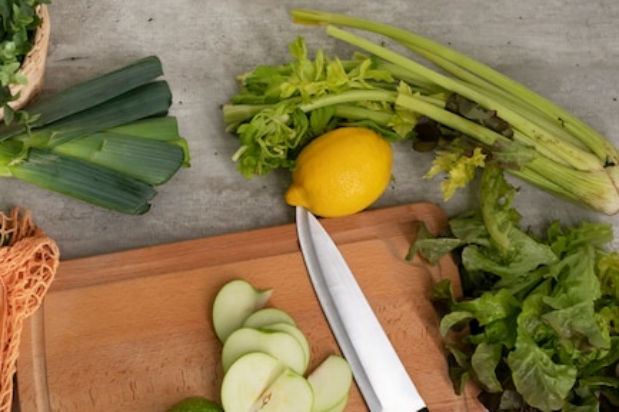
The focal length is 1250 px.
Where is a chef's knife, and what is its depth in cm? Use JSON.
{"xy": [382, 368], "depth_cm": 108.9}
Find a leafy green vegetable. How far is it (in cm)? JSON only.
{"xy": [421, 116], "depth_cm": 111.7}
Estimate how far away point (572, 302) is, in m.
1.051
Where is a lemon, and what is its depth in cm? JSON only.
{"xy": [340, 172], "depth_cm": 106.7}
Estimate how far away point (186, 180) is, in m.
1.155
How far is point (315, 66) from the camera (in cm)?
106.4
